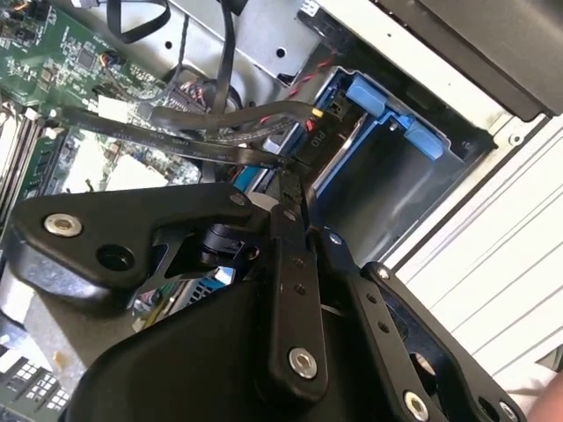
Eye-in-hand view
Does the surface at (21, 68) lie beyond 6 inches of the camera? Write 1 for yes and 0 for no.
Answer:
1
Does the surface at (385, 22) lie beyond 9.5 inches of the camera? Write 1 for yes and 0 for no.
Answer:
0
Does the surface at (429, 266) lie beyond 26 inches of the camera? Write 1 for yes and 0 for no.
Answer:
0
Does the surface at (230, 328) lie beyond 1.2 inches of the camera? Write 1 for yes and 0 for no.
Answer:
1
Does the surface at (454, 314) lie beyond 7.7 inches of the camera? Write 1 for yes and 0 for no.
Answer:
1
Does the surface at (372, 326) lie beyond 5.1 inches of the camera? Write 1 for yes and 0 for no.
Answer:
0
